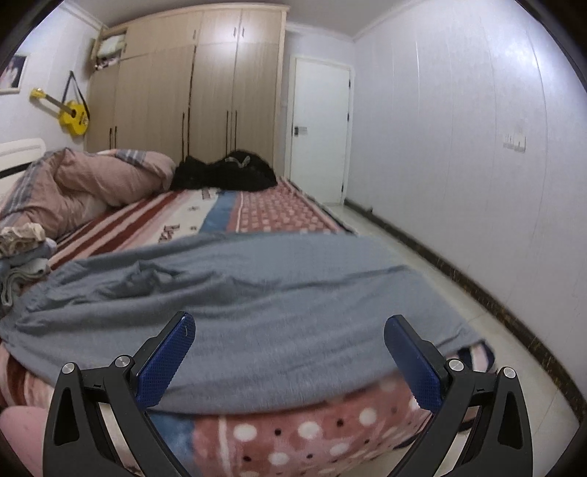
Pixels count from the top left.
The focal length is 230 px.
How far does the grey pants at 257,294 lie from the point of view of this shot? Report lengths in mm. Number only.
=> 312
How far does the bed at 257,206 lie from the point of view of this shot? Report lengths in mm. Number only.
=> 810
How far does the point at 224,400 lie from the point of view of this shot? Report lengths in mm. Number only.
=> 167
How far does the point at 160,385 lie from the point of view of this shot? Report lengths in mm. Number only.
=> 69
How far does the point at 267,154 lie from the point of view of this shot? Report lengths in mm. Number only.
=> 2061
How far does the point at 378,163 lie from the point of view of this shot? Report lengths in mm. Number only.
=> 2202
